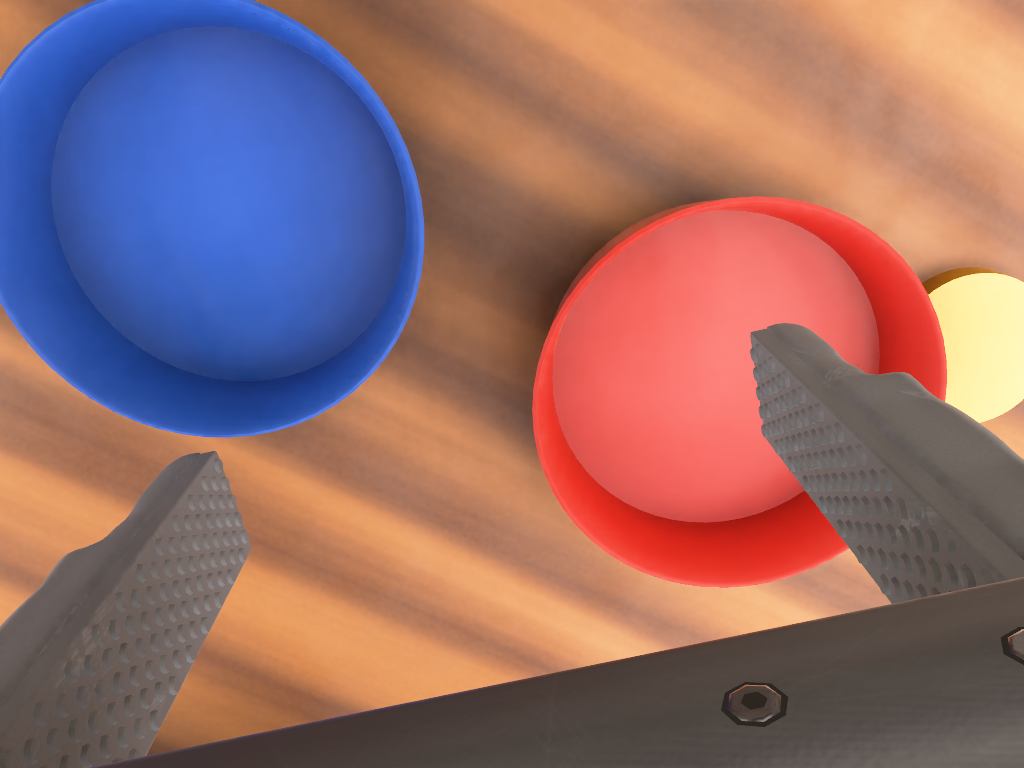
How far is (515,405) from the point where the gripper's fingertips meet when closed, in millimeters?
74

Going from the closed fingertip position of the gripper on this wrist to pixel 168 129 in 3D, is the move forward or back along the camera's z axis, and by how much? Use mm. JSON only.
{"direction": "forward", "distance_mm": 38}

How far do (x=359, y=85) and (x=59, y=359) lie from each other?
0.327 ft

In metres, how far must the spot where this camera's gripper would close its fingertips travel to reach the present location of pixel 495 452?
0.08

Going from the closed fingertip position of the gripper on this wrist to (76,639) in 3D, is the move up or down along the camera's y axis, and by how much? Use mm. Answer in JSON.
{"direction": "down", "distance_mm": 23}

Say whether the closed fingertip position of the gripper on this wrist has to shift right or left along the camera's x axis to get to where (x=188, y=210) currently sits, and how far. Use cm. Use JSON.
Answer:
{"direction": "left", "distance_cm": 7.9}

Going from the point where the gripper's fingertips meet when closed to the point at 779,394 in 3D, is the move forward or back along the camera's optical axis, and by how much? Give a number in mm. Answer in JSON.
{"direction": "back", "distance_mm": 20}

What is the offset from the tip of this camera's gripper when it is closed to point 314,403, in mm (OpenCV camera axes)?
(-46, -7, 39)

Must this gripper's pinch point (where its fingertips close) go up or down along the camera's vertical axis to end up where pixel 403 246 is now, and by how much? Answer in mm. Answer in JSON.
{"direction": "up", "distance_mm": 49}

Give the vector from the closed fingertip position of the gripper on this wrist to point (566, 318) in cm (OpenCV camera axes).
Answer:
(1.9, -3.0, 5.6)

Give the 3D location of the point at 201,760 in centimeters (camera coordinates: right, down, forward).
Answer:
(-2.6, 3.1, 7.4)

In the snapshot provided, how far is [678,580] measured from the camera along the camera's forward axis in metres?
0.24

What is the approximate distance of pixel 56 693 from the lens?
0.378 ft

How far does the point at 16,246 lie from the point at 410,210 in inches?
3.79

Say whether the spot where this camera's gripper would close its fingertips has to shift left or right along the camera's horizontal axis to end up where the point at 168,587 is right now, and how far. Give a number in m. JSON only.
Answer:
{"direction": "left", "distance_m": 0.053}

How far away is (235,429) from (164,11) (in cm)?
9.9

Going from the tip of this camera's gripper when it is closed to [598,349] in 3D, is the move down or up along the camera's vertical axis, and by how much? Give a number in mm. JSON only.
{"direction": "up", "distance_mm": 22}

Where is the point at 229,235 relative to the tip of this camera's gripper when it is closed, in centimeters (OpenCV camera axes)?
(-7.0, -5.1, 4.7)

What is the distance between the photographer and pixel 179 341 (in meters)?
0.24

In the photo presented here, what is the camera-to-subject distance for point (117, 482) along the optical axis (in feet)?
0.87
